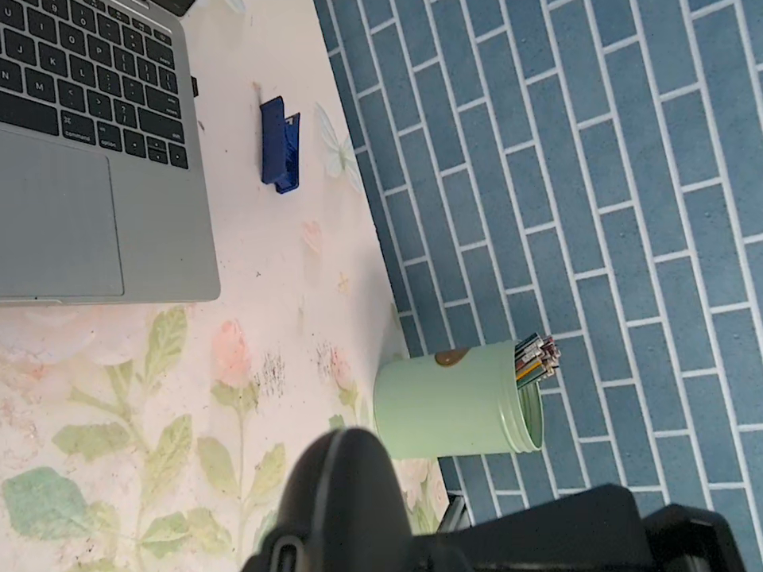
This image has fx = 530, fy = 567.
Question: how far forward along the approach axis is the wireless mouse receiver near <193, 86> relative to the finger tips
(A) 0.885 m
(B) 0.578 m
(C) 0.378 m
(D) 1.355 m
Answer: (C)

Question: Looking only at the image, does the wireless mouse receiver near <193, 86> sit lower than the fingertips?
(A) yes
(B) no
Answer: (B)

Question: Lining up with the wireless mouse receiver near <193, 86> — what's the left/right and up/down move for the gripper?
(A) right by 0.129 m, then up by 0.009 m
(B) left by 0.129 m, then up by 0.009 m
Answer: (B)

